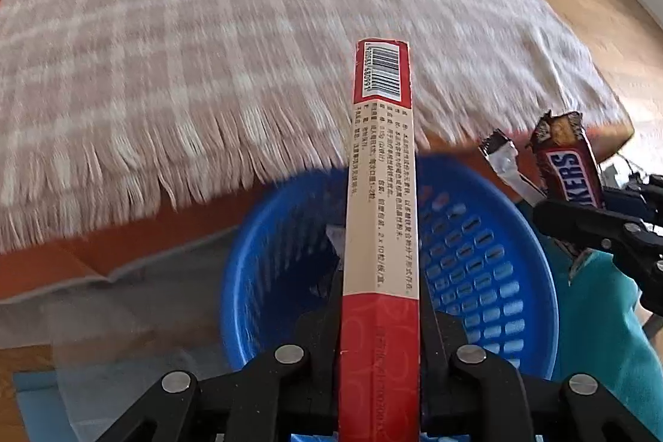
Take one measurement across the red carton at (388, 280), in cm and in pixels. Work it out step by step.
True span ≈ 1.8 cm
Edge pixels: (342, 278), (419, 282)
Apparent span = sqrt((419 - 342)^2 + (282 - 278)^2) = 77 px
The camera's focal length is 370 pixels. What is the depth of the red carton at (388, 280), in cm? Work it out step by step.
Distance = focal length * true span / apparent span = 370 * 1.8 / 77 = 8.6 cm
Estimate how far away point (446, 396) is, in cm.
6.7
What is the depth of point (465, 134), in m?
0.251
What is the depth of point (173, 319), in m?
0.394
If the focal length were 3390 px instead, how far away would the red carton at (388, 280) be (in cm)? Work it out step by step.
Distance = focal length * true span / apparent span = 3390 * 1.8 / 77 = 79.2 cm
